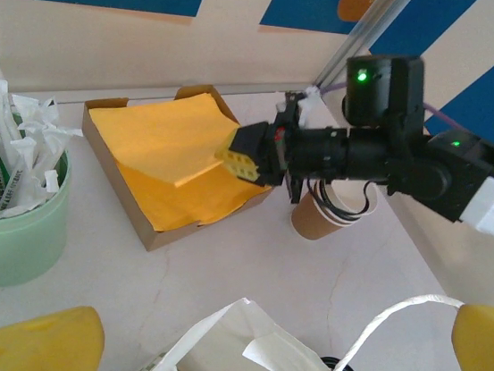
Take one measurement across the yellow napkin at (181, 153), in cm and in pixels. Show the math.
Actual size: about 19.8 cm
Edge pixels: (154, 103), (217, 220)
Size in pixels = sqrt((217 - 154)^2 + (220 - 103)^2) = 133 px
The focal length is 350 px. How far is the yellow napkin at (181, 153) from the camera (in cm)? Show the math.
Distance from the camera = focal length * actual size / size in pixels = 350 * 19.8 / 133 = 52.1 cm
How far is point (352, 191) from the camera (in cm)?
50.2
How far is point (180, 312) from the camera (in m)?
0.43
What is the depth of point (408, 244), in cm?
71.1
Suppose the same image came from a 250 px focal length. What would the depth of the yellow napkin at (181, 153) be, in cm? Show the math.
Distance from the camera = focal length * actual size / size in pixels = 250 * 19.8 / 133 = 37.2 cm
